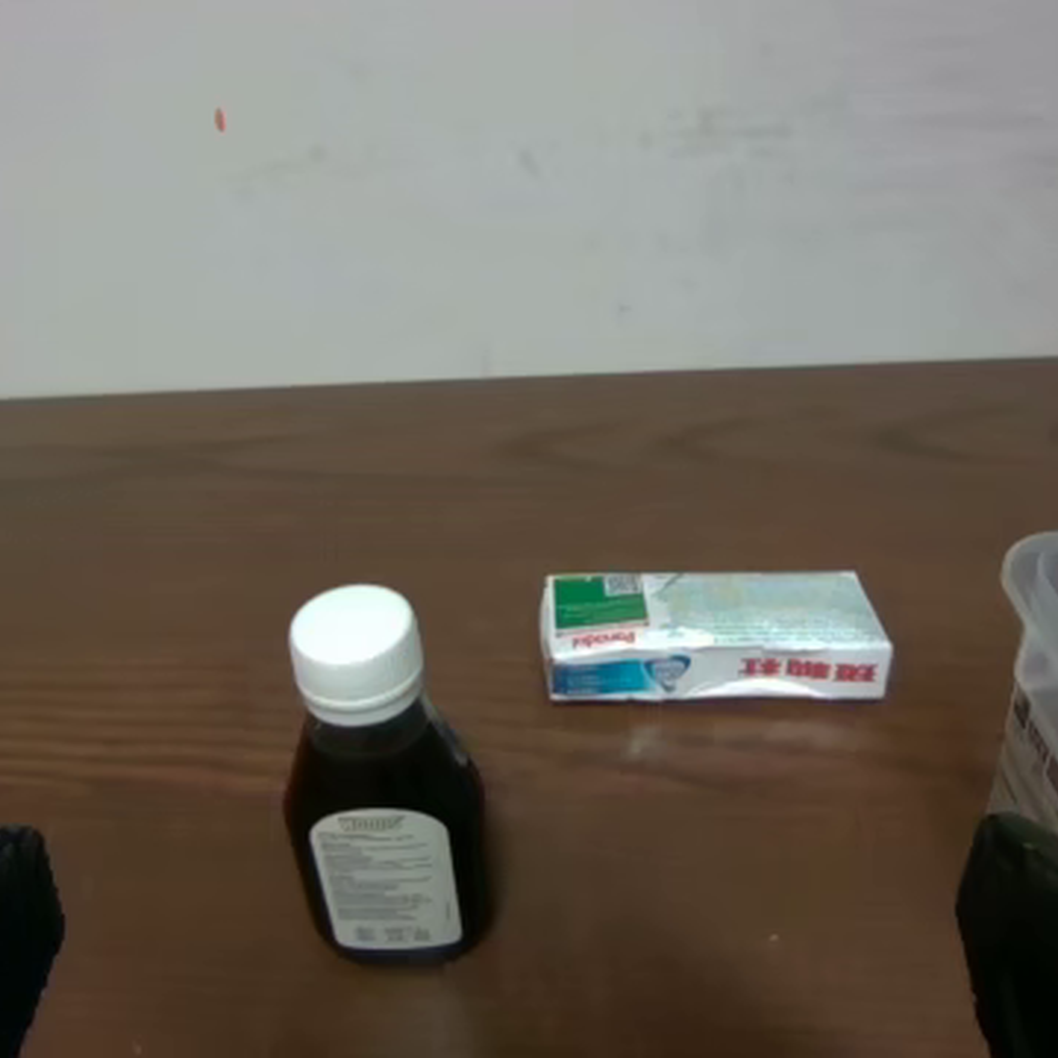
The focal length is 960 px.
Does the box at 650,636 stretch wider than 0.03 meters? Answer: Yes
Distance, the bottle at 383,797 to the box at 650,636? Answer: 0.135 meters
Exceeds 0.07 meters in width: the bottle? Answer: No
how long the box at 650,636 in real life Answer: 0.120 meters
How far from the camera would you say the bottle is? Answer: 0.233 meters
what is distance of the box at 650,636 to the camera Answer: 0.336 meters
